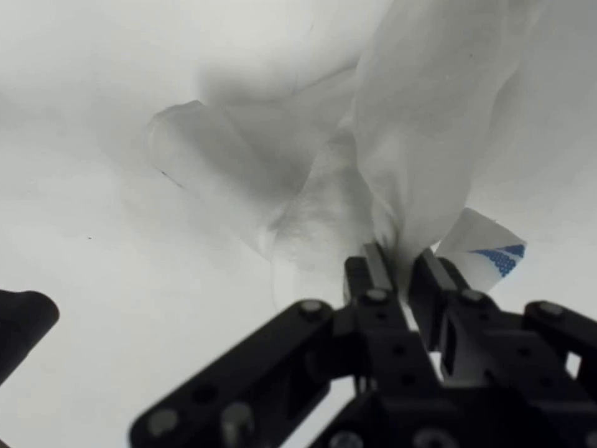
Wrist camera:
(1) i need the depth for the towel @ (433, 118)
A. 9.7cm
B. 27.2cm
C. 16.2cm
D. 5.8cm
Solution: C.
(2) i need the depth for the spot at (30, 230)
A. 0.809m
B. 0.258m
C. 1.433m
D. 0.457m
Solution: D.
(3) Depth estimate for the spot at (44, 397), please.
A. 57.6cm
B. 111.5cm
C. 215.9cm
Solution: A.
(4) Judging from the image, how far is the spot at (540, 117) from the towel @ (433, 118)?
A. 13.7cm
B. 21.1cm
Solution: B.
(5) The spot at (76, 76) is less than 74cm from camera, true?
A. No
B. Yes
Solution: B.
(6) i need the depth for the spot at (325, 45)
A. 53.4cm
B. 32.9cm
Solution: B.
